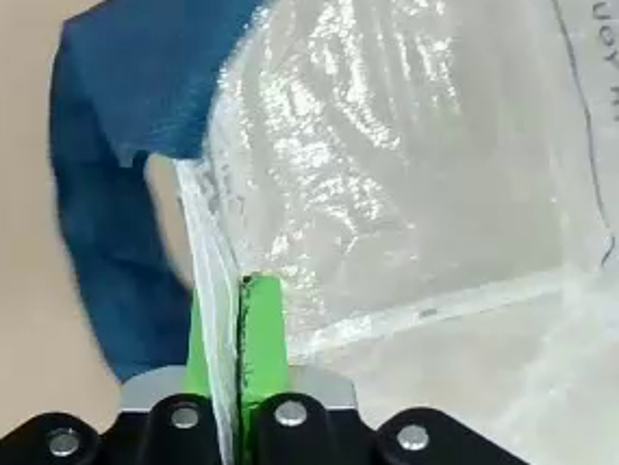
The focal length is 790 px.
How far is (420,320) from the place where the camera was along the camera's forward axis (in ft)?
1.277

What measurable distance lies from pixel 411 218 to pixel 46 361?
0.662ft

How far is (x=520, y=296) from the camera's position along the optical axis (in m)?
0.394

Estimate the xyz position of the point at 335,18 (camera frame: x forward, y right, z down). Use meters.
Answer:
(0.366, 0.013, -0.102)

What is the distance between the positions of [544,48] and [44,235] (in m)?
0.271

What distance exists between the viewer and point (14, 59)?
1.174 ft

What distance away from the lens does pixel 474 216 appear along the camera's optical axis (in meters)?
0.394

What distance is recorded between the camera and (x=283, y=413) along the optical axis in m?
0.115

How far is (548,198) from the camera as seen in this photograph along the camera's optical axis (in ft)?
1.308

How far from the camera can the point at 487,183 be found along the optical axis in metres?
0.393

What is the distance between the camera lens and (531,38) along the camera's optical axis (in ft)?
1.260

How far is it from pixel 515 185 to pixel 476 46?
7.4 cm

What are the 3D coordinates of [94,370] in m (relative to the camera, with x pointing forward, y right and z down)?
(0.401, -0.112, 0.074)

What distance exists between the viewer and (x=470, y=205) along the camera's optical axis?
0.393 m

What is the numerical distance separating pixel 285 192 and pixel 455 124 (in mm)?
92

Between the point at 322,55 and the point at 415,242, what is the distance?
10.3 cm

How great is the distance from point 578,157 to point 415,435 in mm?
312

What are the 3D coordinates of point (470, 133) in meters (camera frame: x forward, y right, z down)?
(0.389, 0.081, -0.049)
